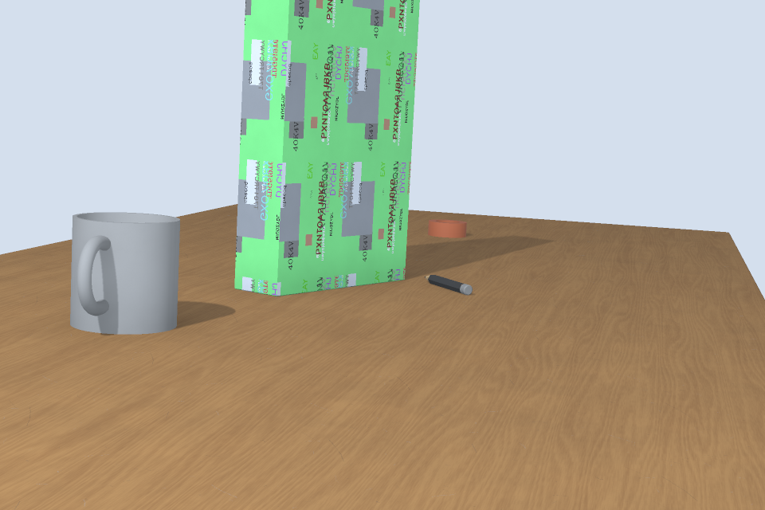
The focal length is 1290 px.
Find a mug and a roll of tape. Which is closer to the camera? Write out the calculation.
Mug: at (124, 272), depth ≈ 92.4 cm
Roll of tape: at (447, 228), depth ≈ 170.4 cm
Depths: 92.4 < 170.4
Answer: mug
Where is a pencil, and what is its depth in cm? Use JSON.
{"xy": [449, 284], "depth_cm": 122.6}
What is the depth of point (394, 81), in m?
1.235
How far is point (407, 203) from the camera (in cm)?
127.3
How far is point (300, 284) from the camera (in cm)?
116.1
